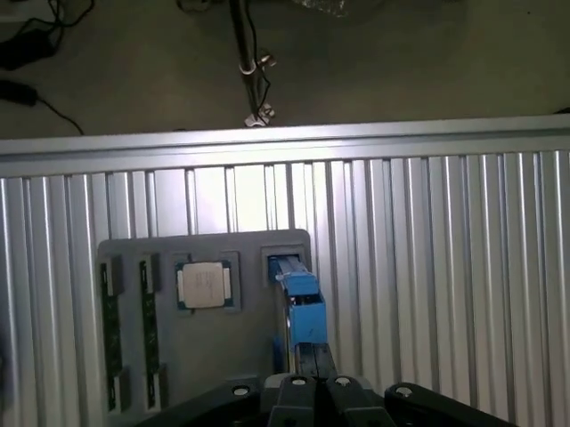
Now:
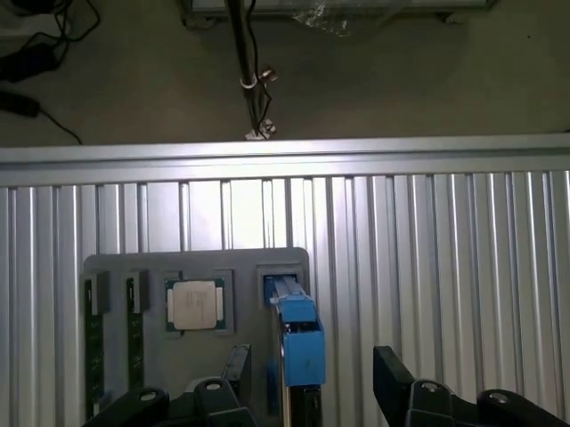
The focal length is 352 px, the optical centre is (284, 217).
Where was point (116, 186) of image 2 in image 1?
[124, 174]
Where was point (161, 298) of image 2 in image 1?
[172, 279]
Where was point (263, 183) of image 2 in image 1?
[265, 168]
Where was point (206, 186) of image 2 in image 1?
[210, 172]
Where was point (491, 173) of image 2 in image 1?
[483, 155]
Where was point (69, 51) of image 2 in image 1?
[65, 36]
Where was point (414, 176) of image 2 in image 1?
[410, 159]
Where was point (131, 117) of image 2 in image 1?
[129, 104]
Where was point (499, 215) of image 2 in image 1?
[491, 195]
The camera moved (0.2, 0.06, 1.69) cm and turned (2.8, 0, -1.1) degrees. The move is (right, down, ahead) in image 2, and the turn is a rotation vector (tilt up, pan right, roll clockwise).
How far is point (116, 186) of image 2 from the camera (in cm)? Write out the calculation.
In image 1: (124, 174)
Lens distortion: small
Without the rotation = (124, 174) rotated by (-2.8, 0, 1.1) degrees = (125, 188)
Disparity in x = 125 - 116 = 9 px, too small to triangulate
Depth ≈ 32.9 cm
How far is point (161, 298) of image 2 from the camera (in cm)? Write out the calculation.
In image 1: (172, 279)
Lens distortion: small
Without the rotation = (172, 279) rotated by (-2.8, 0, 1.1) degrees = (170, 295)
Disparity in x = 170 - 161 = 9 px, too small to triangulate
Depth ≈ 31.3 cm
